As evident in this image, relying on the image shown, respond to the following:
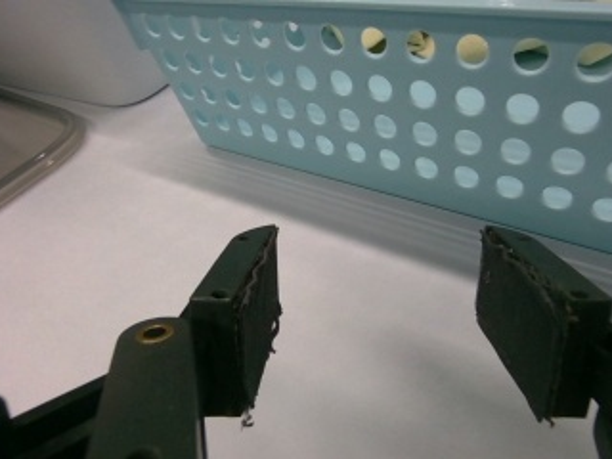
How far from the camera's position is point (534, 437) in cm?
10.5

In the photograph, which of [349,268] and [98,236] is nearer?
[349,268]

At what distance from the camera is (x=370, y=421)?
0.118 meters

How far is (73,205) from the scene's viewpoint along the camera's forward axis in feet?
0.737

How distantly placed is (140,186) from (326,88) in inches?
4.79

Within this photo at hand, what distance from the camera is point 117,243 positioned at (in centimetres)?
19.7

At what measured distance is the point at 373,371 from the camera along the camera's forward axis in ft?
0.417

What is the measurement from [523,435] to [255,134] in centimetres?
15.7

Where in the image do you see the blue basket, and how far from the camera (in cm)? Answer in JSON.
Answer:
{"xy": [513, 134], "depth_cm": 11.9}

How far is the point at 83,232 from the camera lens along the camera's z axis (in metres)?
0.208

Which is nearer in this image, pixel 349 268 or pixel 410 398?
pixel 410 398

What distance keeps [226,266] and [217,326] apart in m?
0.014

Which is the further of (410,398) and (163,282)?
(163,282)

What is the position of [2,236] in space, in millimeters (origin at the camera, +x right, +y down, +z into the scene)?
(-150, 3, 220)

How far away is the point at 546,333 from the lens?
0.228ft

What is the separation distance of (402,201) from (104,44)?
204 mm

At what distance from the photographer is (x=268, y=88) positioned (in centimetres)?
16.7

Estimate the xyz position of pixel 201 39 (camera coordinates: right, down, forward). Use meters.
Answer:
(-0.040, -0.075, 0.167)
